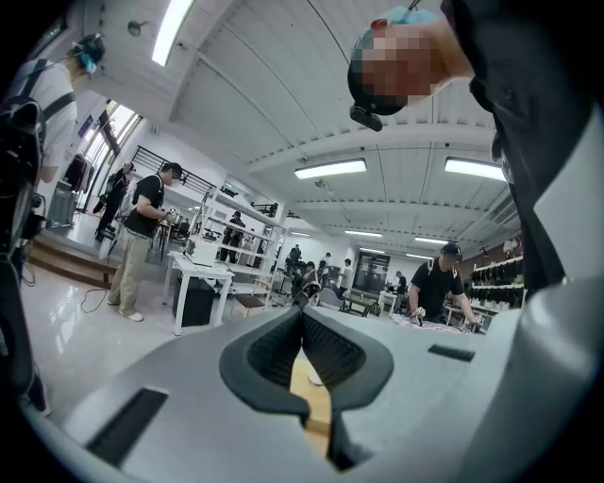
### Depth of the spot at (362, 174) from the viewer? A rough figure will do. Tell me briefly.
About 8ft from the camera.

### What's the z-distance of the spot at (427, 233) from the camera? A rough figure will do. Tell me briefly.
Roughly 12ft.

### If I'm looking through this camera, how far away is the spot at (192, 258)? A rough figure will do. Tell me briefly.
Roughly 5ft from the viewpoint.

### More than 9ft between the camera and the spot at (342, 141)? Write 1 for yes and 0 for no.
0

